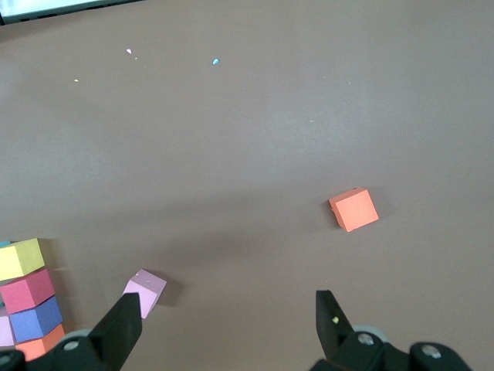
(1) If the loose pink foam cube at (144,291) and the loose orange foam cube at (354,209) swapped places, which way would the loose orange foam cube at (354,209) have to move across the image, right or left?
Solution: left
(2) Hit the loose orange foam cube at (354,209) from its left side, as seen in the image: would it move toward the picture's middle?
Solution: no
